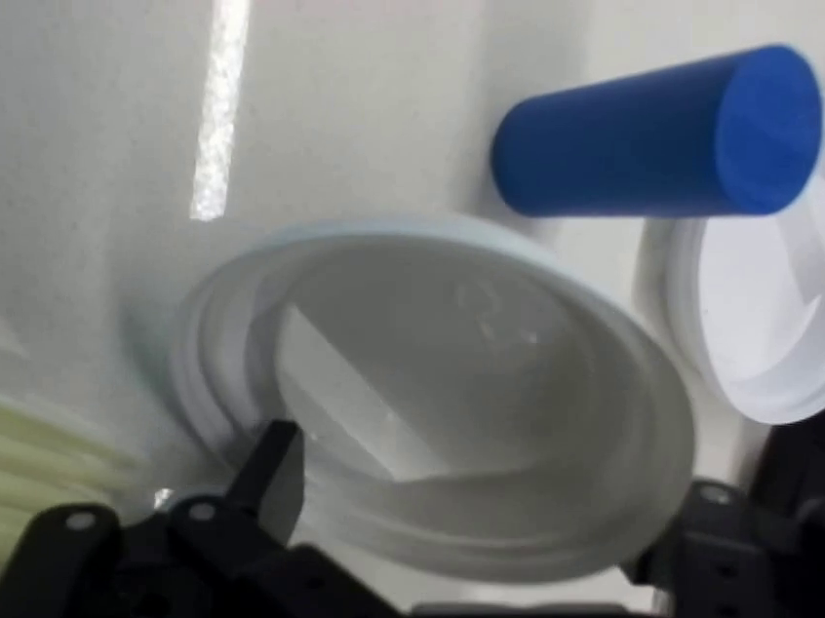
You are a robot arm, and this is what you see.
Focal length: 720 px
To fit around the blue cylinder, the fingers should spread 0.028 m.
